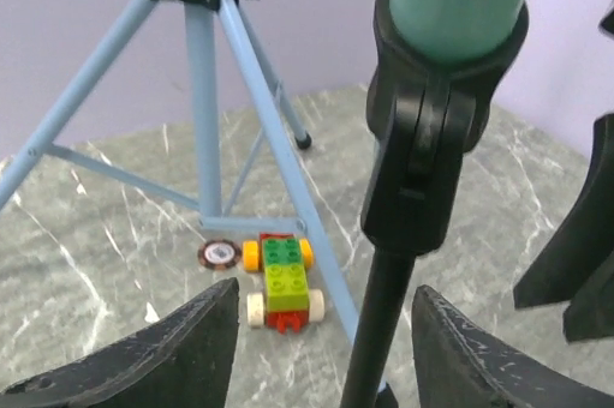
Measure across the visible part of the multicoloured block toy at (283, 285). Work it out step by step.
Physical size ≈ 8.3 cm
Endpoints: (279, 234), (287, 330)
Size in the image = √((287 - 279)² + (330 - 234)²) = 96 px
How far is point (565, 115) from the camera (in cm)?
76.9
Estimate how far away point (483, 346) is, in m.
0.10
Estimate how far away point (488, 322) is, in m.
0.47
